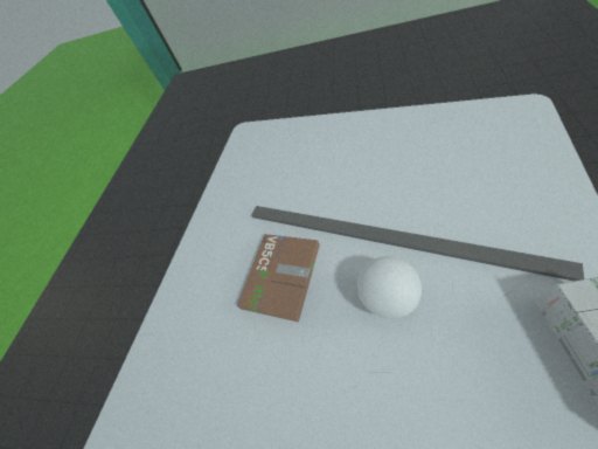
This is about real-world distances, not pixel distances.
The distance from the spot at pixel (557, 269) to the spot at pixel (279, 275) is 7.8 inches.
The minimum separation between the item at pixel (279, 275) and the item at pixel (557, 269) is 0.6 inches.
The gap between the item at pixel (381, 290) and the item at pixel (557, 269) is 1.1 inches.
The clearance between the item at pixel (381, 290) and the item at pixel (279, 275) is 1.7 inches.
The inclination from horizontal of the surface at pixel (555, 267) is 1°.
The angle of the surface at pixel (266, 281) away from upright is 90°.
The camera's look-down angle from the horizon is 52°.
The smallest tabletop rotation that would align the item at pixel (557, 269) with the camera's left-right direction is 22°.
